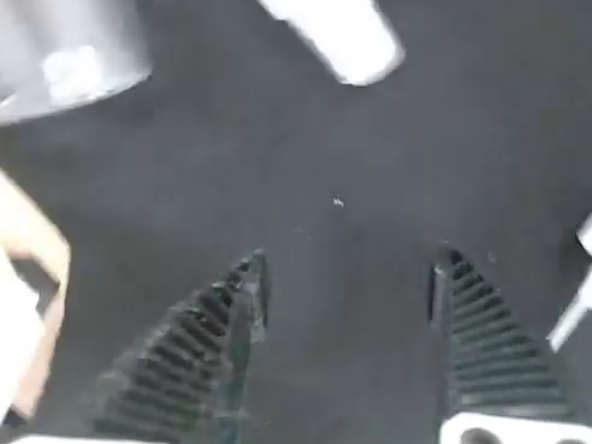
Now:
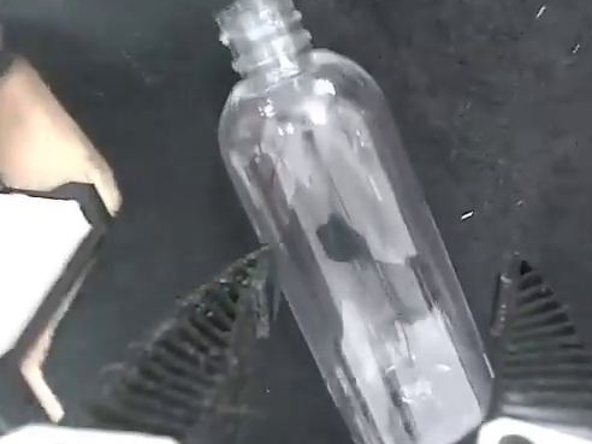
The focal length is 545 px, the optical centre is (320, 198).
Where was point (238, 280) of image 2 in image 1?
on the gripper
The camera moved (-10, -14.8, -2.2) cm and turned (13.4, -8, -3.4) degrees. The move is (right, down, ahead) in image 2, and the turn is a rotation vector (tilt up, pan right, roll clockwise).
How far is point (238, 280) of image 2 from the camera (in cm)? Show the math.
Same point in image 1: it moves with the camera, so can't triangulate
Depth: about 11.9 cm
